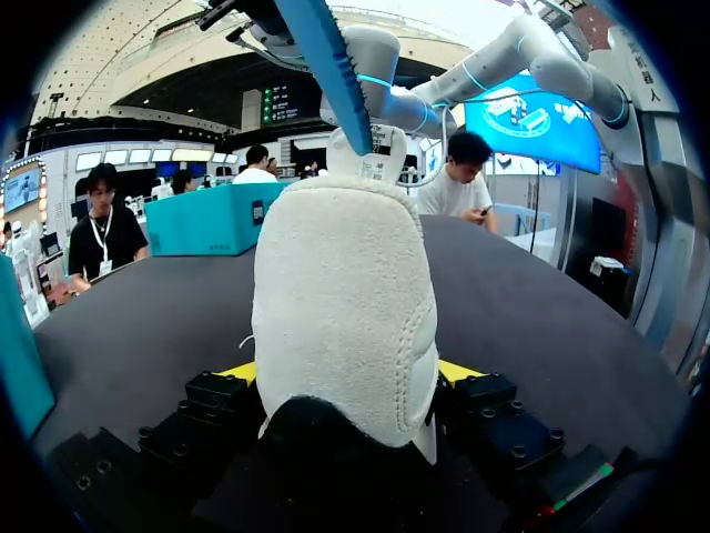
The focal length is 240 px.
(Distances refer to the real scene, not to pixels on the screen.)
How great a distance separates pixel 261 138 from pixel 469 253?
7763 mm

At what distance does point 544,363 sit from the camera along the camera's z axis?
13.6 cm

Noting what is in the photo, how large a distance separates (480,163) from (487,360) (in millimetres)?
1136

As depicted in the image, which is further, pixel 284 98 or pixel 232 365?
pixel 284 98

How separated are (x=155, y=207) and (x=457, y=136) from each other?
4.036 feet

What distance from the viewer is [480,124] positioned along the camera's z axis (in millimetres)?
1189

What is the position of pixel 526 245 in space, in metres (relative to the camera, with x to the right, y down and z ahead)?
(1.462, -0.219, 1.575)

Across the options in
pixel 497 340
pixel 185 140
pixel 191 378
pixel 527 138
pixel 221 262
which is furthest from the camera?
pixel 185 140

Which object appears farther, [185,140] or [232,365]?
[185,140]

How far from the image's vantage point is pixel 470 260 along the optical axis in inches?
15.18

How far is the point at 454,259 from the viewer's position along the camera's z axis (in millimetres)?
391

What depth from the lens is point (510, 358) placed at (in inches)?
5.97

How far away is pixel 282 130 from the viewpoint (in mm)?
6108

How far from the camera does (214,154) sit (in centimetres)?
586.4

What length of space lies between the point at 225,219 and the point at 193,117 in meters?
7.72

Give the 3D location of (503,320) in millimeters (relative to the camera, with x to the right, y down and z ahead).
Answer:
(156, 50, 205)

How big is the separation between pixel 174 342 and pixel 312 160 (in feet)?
23.33

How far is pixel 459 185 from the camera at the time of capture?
116.6 cm

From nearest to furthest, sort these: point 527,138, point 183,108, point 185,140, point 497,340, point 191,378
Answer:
point 191,378 → point 497,340 → point 527,138 → point 183,108 → point 185,140

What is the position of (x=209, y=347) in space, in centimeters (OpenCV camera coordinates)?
(-12.5, 6.5, 16.9)

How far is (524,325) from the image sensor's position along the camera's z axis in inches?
7.49

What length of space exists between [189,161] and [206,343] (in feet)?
25.03
